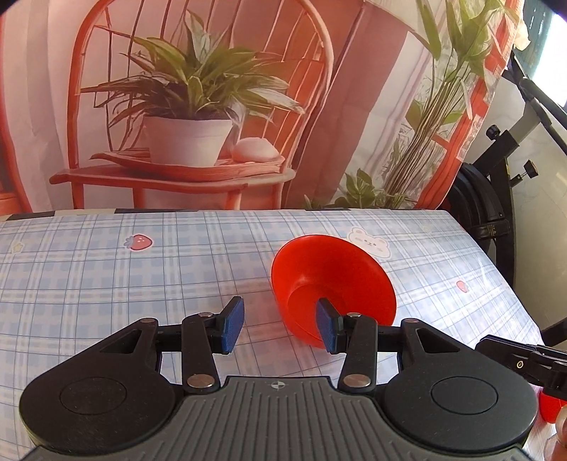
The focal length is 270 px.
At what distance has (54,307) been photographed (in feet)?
0.559

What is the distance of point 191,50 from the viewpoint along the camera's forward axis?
0.276 meters

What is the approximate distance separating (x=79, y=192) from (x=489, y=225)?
1.019 meters

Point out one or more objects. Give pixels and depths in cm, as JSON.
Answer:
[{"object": "printed backdrop", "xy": [198, 106], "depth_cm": 34.4}, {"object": "checked tablecloth", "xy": [106, 277], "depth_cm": 21.3}, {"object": "red bowl", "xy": [332, 283], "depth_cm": 26.4}, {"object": "exercise bike", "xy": [496, 198], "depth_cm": 59.7}]

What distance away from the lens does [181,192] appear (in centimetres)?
43.9

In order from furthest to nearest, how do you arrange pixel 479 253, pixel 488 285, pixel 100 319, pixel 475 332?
pixel 479 253 → pixel 488 285 → pixel 475 332 → pixel 100 319

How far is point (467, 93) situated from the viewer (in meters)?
0.441

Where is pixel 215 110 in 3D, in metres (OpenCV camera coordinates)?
(-0.094, -0.194, 0.358)

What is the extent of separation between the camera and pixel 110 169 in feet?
1.202

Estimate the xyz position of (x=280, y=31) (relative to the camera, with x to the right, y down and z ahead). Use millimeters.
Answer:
(3, -294, 290)

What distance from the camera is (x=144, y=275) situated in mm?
228

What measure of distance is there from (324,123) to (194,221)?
0.298m

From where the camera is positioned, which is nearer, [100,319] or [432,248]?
[100,319]

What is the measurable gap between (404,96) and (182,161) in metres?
0.437

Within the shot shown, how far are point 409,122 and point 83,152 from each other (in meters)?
0.629

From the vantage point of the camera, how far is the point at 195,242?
27.5 centimetres

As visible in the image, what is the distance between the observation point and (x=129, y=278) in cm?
22.1

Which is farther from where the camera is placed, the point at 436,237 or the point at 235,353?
the point at 436,237
